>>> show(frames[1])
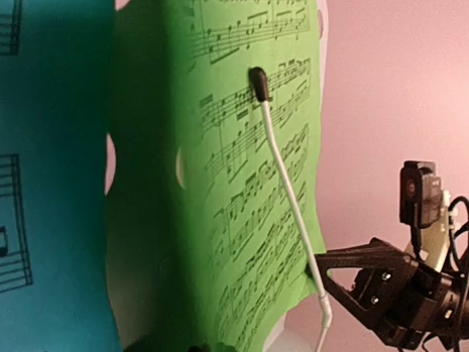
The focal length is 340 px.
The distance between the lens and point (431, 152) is 0.534m.
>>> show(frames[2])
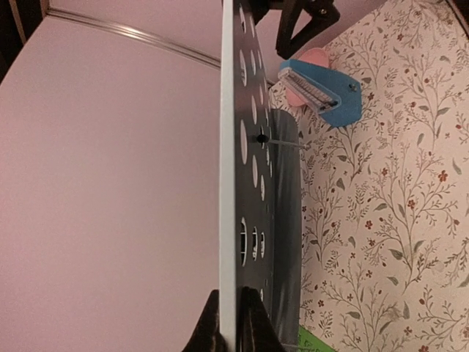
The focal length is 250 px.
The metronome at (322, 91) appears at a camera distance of 0.482m.
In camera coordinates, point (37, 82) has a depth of 0.597m.
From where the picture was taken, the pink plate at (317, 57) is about 0.674m away.
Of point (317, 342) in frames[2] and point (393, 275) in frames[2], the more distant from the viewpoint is point (317, 342) in frames[2].
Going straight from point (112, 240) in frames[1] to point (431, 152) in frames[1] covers 0.595m.
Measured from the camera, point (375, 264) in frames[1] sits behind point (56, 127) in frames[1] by 0.194m.
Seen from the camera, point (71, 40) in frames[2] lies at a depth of 0.670m.
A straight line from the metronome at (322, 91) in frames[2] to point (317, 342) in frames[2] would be 0.533m long.
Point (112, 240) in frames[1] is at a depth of 0.071m.
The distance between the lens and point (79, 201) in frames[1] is 0.059m.
